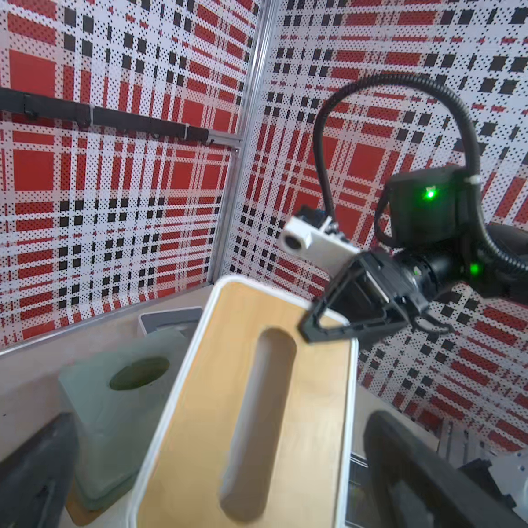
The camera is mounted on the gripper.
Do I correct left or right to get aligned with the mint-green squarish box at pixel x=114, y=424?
left
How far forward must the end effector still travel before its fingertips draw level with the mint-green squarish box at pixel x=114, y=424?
The mint-green squarish box at pixel x=114, y=424: 5.5 inches.
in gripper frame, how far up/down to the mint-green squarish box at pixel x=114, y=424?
It's 7.5 inches down in the gripper's frame.
